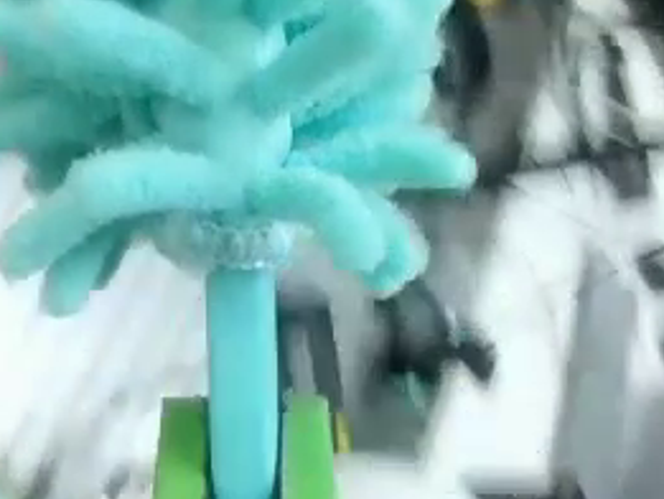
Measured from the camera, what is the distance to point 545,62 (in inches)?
45.11

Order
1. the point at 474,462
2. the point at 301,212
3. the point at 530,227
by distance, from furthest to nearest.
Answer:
the point at 530,227
the point at 474,462
the point at 301,212

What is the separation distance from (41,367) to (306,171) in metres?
0.578

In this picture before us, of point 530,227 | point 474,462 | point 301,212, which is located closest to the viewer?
point 301,212

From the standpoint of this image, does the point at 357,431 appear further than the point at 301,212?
Yes

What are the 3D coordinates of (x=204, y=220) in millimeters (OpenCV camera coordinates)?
(-17, -4, 124)

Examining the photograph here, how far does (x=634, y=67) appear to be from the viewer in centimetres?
129.2

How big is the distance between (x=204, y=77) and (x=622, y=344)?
3.628 ft

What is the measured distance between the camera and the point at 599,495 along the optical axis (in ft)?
3.416

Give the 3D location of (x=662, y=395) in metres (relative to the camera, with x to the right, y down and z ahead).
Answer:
(0.426, 0.187, 1.128)

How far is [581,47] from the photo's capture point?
119.0cm

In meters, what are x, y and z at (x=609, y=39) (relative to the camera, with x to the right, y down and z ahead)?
(0.397, -0.293, 1.249)

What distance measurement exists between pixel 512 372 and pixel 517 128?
12.15 inches

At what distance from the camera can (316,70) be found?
11.8cm

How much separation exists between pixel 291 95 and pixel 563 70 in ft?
3.591

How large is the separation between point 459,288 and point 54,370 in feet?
1.428

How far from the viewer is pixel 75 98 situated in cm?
12.5

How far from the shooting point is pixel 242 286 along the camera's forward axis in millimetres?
132

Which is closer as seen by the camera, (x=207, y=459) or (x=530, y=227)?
(x=207, y=459)

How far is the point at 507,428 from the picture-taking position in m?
0.930

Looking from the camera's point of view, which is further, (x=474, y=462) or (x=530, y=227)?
(x=530, y=227)

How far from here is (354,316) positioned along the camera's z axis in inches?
35.86

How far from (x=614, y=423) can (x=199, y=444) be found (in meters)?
1.044
